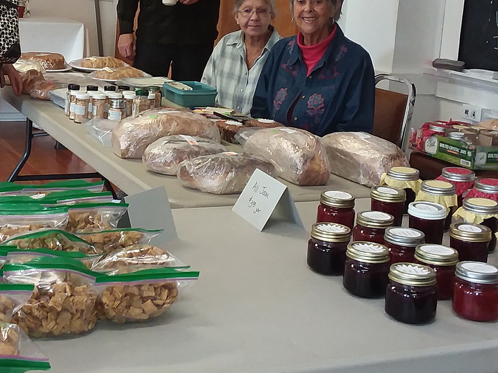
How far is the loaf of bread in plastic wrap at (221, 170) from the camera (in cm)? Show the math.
Opposite edges: (177, 172), (275, 172)
Physical size ≈ 21.3 cm
Size in the image = 275 - 177 = 98 px
Focal length ≈ 810 px
Distance from the camera = focal length × physical size / size in the image = 810 × 21.3 / 98 = 176.1 cm
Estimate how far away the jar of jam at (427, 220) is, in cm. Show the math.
Opposite edges: (427, 202), (427, 243)
Physical size ≈ 6.6 cm
Size in the image = 243 - 202 = 41 px
Distance from the camera = focal length × physical size / size in the image = 810 × 6.6 / 41 = 130.4 cm
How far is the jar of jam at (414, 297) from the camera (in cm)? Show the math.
Opposite edges: (410, 263), (410, 324)
Physical size ≈ 8.1 cm
Size in the image = 324 - 263 = 61 px
Distance from the camera = focal length × physical size / size in the image = 810 × 8.1 / 61 = 107.6 cm
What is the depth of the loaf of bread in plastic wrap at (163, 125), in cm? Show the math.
Opposite edges: (112, 147), (218, 126)
Physical size ≈ 27.7 cm
Size in the image = √((218 - 112)² + (147 - 126)²) = 108 px
Distance from the camera = focal length × physical size / size in the image = 810 × 27.7 / 108 = 207.8 cm
